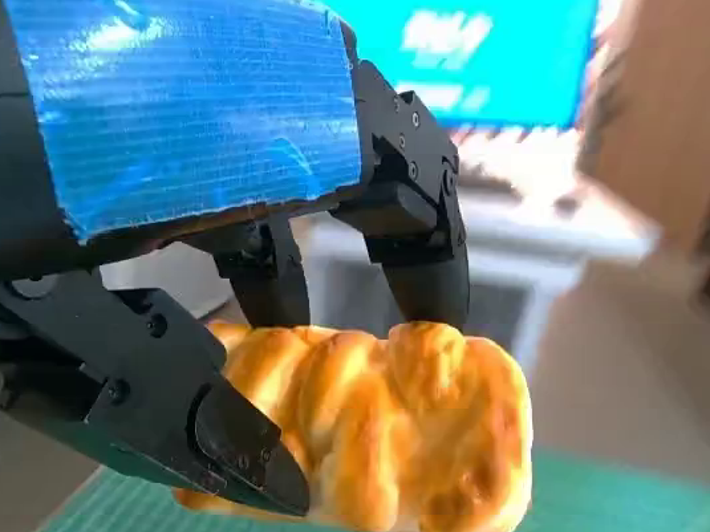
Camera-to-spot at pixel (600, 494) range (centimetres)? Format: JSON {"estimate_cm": 35.2}
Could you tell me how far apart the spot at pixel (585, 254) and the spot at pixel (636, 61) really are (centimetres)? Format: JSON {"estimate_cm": 200.1}
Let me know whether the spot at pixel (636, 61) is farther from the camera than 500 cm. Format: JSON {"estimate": false}
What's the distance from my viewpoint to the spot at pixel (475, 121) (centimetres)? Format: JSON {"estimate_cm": 90.1}
